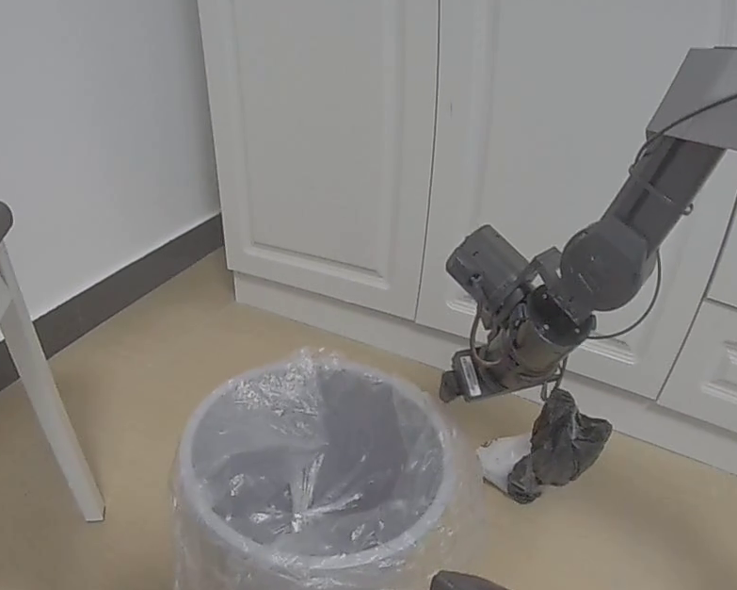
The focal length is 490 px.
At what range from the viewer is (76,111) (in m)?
0.77

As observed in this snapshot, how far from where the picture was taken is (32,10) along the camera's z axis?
0.63 m

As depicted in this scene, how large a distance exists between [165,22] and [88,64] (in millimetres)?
237

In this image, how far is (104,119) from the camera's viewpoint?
0.84 m

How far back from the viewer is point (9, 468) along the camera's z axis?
571 mm

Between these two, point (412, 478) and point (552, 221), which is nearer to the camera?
point (412, 478)

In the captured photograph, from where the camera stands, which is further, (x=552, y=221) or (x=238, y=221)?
(x=238, y=221)

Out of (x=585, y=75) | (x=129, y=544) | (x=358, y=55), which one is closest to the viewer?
(x=129, y=544)

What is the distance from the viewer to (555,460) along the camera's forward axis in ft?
1.90

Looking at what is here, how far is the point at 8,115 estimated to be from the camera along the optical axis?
63.9 centimetres

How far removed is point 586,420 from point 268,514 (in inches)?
15.57

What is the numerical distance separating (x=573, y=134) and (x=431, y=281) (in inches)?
12.09

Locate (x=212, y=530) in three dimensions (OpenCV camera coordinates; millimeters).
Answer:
(-105, 170, 315)

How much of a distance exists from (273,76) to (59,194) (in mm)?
446

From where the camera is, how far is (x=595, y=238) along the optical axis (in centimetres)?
33.1

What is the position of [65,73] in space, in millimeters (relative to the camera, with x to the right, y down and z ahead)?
(-511, -418, 724)

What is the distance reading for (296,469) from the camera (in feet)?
1.56

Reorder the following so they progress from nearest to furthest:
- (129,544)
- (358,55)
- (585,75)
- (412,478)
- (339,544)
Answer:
(339,544) < (412,478) < (129,544) < (585,75) < (358,55)

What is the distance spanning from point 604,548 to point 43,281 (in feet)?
3.31

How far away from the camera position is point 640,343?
0.71 meters

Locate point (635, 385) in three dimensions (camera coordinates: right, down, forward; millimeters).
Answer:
(411, 125, 732)

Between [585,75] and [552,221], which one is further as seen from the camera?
[552,221]

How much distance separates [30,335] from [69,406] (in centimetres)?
39.7
